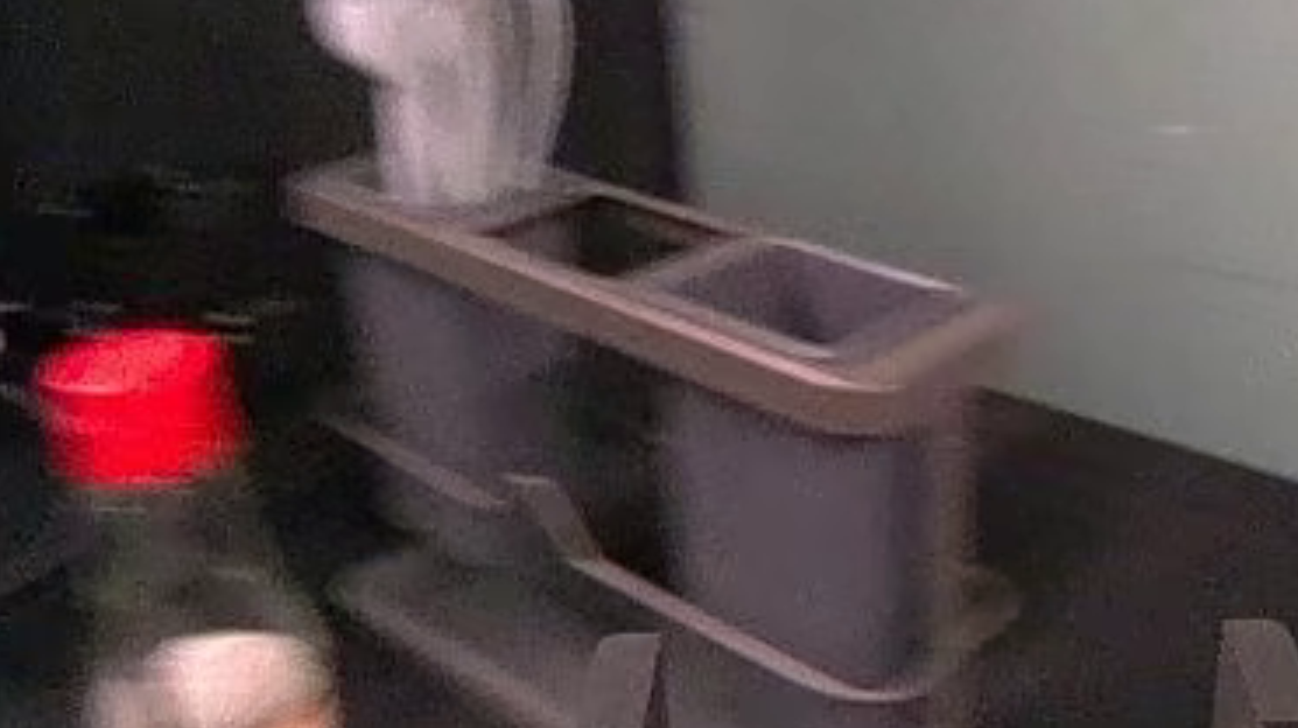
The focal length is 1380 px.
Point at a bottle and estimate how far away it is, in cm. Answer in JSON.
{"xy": [208, 694], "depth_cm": 29.4}
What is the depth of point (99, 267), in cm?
50.4
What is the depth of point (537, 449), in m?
0.438
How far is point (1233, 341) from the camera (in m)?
0.894
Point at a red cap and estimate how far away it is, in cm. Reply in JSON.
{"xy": [138, 404], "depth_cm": 27.4}
